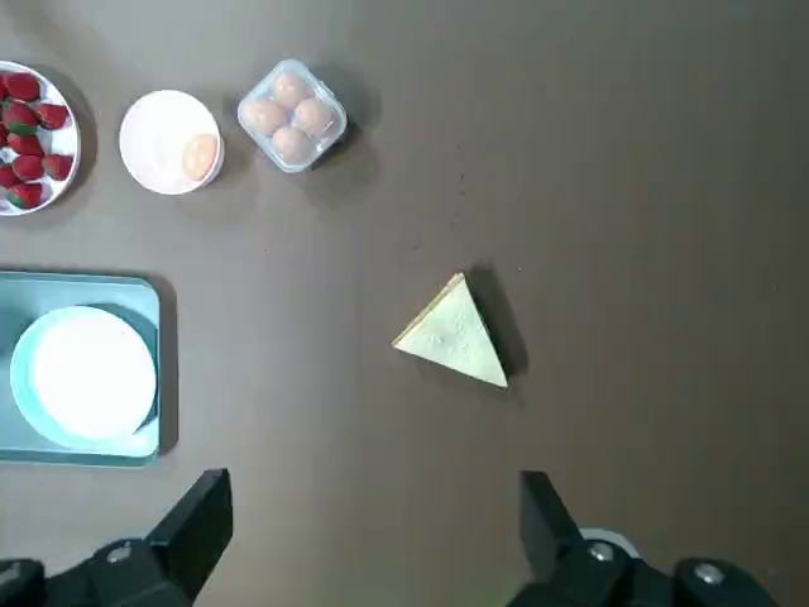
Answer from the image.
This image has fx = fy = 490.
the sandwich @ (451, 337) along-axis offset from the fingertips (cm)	42.0
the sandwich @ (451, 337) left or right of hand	right
